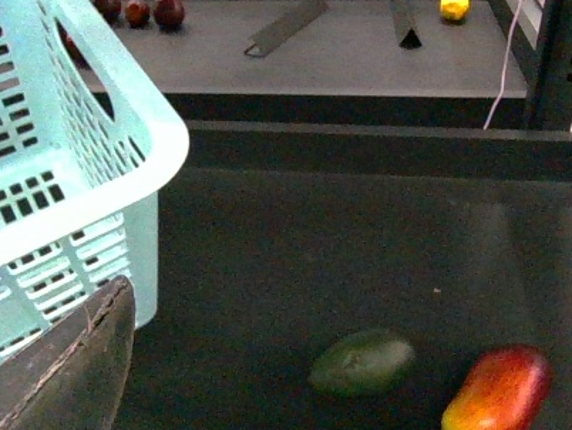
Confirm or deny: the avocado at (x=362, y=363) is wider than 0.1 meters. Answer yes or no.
no
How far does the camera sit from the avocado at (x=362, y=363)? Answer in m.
0.503
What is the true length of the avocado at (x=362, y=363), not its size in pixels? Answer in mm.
93
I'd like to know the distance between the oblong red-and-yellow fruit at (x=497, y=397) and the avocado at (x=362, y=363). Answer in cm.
11.6
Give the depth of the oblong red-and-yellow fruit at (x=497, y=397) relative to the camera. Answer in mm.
466
